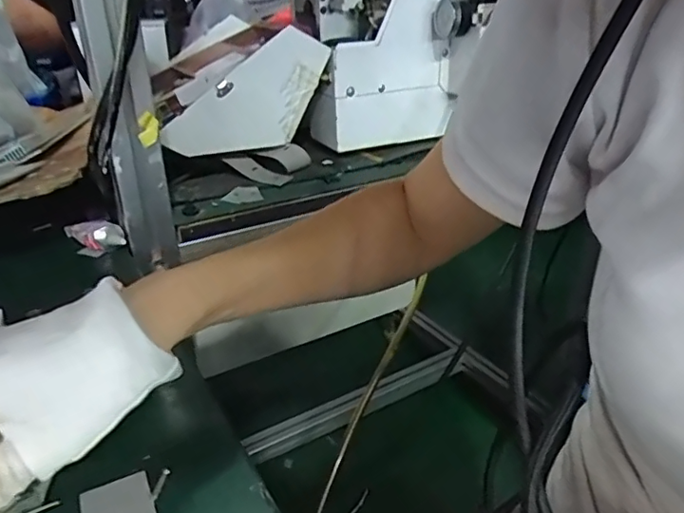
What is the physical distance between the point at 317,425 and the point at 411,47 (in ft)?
2.439

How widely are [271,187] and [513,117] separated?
1.211 ft

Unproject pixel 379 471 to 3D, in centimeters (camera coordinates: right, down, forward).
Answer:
(8.1, 46.5, 120.4)

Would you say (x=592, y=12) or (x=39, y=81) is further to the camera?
(x=39, y=81)

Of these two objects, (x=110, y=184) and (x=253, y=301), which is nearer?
(x=253, y=301)

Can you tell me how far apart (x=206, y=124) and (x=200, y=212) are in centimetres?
9.5

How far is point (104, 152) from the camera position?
0.430m

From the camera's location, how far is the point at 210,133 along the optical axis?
21.49 inches

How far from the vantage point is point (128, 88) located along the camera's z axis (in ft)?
1.368

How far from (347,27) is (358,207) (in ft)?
1.163

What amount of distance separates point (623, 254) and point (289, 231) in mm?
197

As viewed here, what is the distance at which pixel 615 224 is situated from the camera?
188 mm

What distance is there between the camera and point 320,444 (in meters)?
1.164

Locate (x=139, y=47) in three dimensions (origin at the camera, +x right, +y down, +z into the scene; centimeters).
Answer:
(-14.8, -15.2, 40.8)

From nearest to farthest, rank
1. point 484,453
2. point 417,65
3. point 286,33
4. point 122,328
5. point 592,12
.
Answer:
point 592,12 < point 122,328 < point 286,33 < point 417,65 < point 484,453

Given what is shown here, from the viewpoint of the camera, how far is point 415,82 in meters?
0.634

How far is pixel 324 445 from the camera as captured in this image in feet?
3.832

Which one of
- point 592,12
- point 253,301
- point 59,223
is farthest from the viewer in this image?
point 59,223

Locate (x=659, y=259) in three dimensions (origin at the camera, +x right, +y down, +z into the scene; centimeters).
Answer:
(9.8, 0.1, 17.2)

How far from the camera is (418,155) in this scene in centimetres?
64.4

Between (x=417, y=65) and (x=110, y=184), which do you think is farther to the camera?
(x=417, y=65)

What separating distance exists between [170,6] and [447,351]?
85.9 centimetres

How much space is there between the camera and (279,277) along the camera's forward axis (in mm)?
310
